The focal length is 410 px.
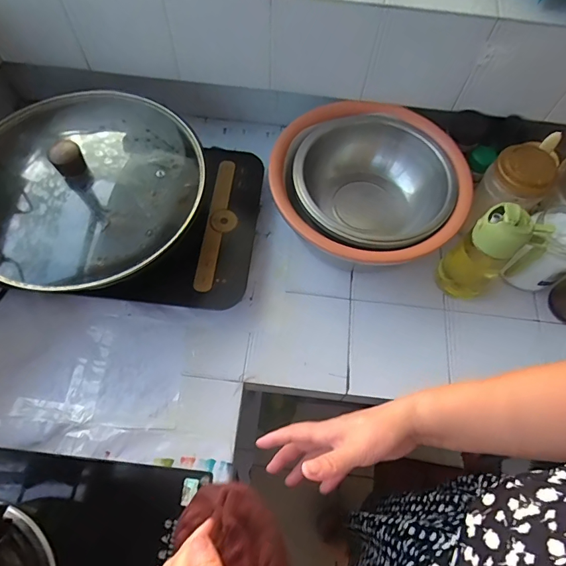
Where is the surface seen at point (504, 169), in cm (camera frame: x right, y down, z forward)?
(32.6, -16.6, 60.9)

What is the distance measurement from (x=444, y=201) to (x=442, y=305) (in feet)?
0.54

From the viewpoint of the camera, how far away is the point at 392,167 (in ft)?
2.22

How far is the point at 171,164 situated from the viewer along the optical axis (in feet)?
1.88

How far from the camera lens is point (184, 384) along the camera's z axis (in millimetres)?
592

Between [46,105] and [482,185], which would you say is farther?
[482,185]

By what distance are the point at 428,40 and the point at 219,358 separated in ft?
1.72

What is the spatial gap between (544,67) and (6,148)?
799 mm

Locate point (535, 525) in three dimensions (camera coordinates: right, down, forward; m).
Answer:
(0.154, 0.149, 0.254)

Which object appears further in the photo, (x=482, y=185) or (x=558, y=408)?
(x=482, y=185)

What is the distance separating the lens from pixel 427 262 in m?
0.69

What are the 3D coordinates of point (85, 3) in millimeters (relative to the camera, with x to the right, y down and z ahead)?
(-284, -401, 594)

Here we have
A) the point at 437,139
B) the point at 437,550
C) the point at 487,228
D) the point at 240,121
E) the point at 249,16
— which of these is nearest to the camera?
the point at 437,550

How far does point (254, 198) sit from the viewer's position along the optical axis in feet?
2.33

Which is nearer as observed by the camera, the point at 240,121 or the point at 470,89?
the point at 470,89

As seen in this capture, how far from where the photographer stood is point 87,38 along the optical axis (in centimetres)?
63.7

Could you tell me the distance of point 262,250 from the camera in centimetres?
69.2

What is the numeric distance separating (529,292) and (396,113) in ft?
1.18

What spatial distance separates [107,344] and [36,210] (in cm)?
26.9

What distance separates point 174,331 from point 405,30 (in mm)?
521

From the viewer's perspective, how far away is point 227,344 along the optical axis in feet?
2.05

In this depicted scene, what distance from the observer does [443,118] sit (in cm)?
68.0

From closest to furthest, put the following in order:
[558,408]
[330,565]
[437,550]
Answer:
[558,408]
[437,550]
[330,565]
